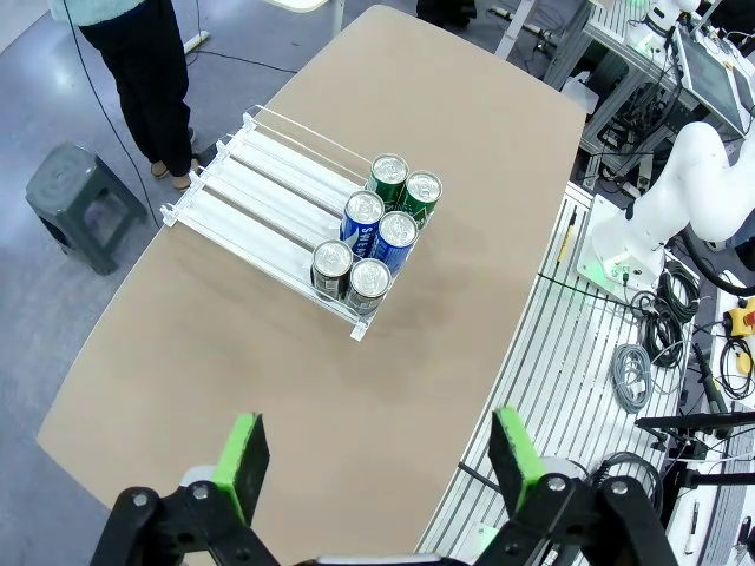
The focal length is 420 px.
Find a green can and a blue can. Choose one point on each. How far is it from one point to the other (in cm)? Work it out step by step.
Green can: pixel (422, 191), depth ≈ 57.2 cm
Blue can: pixel (366, 206), depth ≈ 55.0 cm
Difference across the image ≈ 8.1 cm
Depth difference = 57.2 - 55.0 = 2.2 cm
Straight-line distance = √(difference across the image² + depth difference²) = √(8.1² + 2.2²) = 8.4 cm
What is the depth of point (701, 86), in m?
1.35
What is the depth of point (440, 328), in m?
0.66
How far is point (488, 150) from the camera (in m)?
0.80
